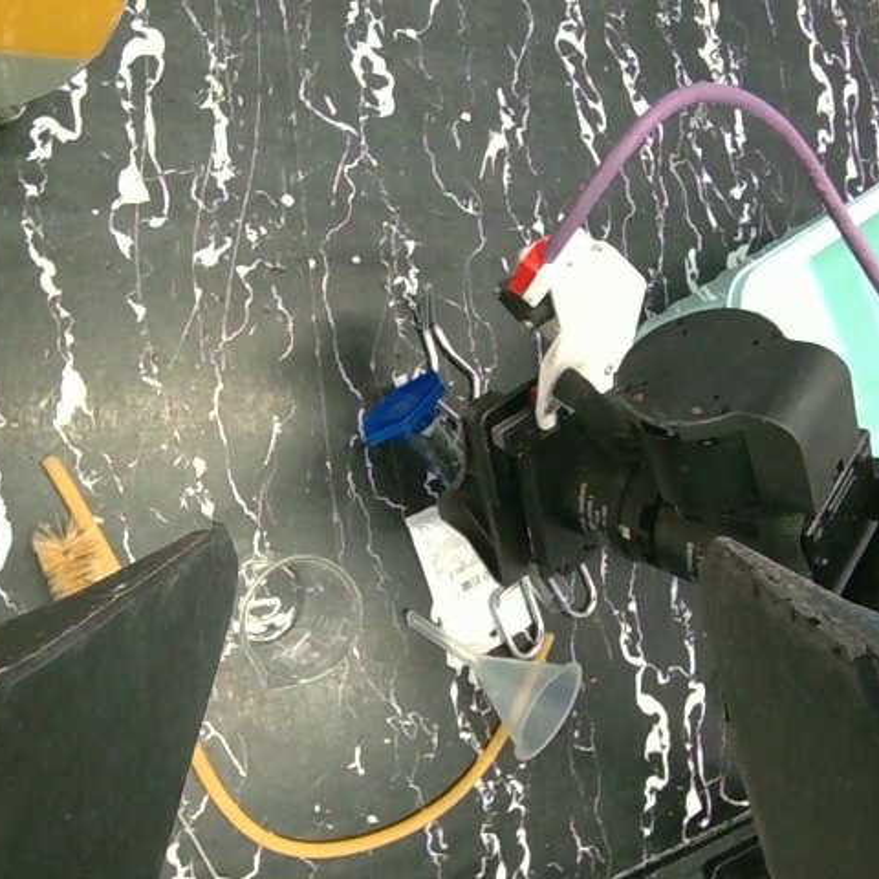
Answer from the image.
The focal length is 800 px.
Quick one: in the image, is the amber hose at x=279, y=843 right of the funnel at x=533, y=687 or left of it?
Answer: left
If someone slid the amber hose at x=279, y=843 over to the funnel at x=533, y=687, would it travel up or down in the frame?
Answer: up
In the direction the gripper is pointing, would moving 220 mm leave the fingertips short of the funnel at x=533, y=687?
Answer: no
